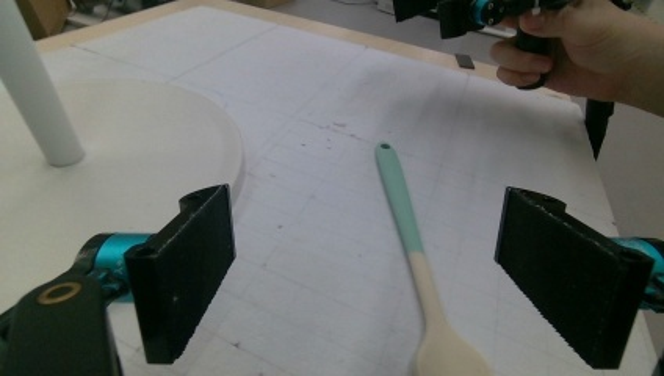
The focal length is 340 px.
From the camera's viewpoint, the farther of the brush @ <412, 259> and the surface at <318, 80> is the surface at <318, 80>.
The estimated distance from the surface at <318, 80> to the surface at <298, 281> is 23.8 centimeters.
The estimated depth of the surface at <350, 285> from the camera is 16.7 centimeters.
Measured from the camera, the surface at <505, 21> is 23.6 centimeters away.
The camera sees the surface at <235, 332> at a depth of 14.4 centimeters.
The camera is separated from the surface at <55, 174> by 18.8 centimeters.
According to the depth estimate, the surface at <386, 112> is 30.8 centimeters from the camera.
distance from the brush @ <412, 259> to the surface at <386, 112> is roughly 16.8 centimeters
